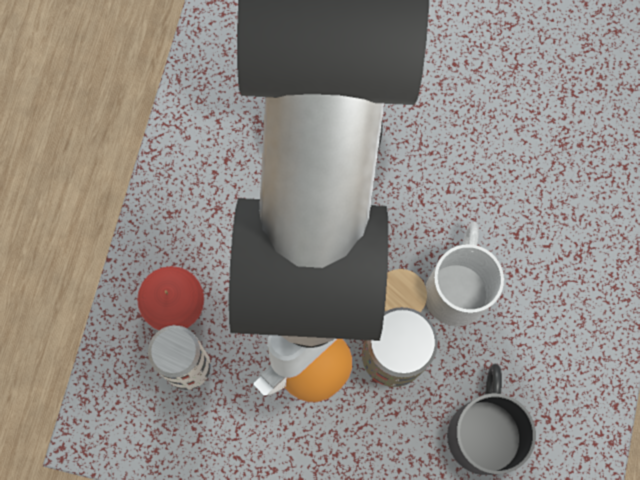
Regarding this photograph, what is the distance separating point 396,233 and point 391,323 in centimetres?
16.8

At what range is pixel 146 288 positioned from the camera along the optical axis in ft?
3.667

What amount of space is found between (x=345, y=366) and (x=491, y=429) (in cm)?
23.1

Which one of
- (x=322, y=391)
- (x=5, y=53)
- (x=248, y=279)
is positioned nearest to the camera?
(x=248, y=279)

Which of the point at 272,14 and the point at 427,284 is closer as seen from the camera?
the point at 272,14

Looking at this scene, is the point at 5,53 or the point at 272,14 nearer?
the point at 272,14

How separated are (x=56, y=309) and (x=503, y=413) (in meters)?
1.148

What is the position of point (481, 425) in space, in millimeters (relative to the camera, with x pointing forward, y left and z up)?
(1146, -183, -210)

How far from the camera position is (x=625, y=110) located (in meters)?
1.246

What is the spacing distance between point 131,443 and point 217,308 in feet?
0.589

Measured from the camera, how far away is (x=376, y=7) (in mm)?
619

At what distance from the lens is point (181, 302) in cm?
111.1

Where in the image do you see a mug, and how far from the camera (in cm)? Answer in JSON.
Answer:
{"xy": [492, 431], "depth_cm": 114.4}

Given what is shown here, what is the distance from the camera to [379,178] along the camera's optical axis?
121.9 centimetres

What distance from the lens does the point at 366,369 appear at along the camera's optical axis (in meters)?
1.148

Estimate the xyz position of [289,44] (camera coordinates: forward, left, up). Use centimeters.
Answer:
(62.7, 1.9, 12.1)

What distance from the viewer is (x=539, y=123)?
1.240 meters

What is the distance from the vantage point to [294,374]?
3.117 ft
